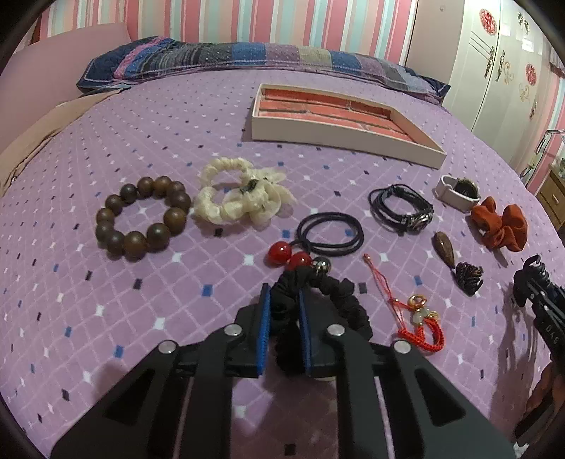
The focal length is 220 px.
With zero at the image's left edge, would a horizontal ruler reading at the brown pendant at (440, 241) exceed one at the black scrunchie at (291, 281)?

yes

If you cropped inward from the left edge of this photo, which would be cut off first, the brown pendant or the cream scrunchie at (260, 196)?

the cream scrunchie

